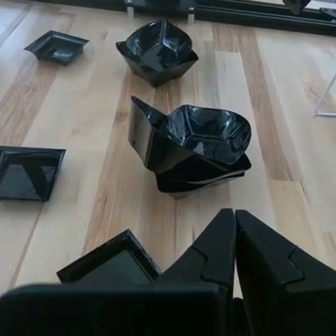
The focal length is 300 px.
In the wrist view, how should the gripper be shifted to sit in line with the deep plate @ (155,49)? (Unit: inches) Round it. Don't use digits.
three inches to the left, then three inches up

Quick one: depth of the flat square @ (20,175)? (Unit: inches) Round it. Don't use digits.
eleven inches

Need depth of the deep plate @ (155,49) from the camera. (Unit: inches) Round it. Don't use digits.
sixteen inches

